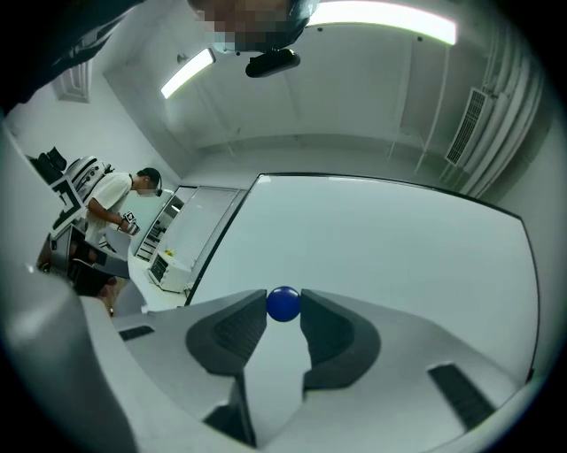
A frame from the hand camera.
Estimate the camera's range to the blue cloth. This image doesn't seem to have a blue cloth in it.
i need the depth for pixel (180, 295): The image puts pixel (180, 295) at a depth of 40.8 inches.
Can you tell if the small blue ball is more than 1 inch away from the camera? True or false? true
